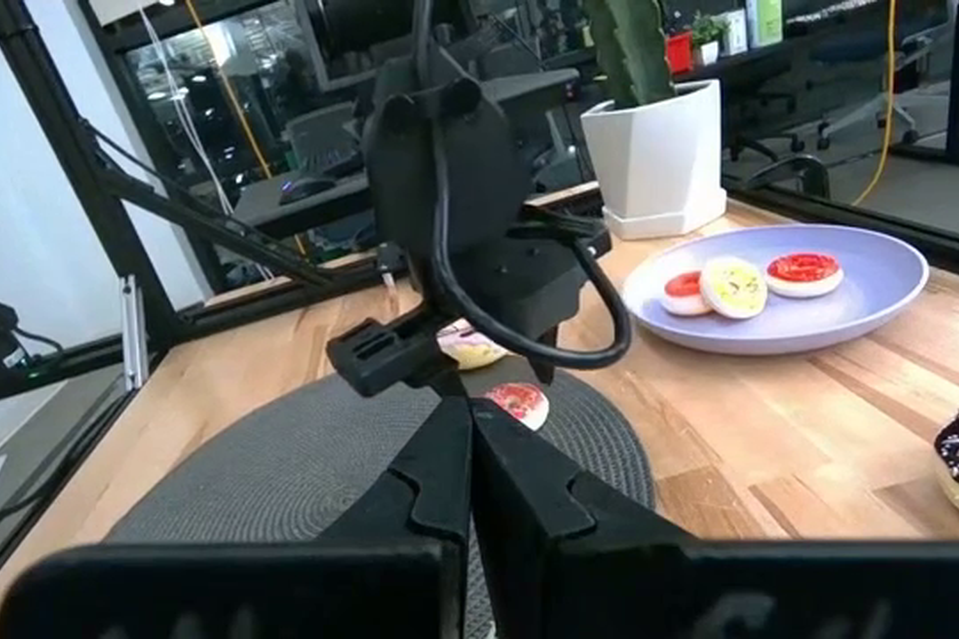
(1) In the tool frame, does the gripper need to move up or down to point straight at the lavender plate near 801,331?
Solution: down
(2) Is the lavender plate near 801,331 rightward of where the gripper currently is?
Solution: yes
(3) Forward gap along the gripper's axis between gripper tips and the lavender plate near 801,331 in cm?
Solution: ~26.7cm
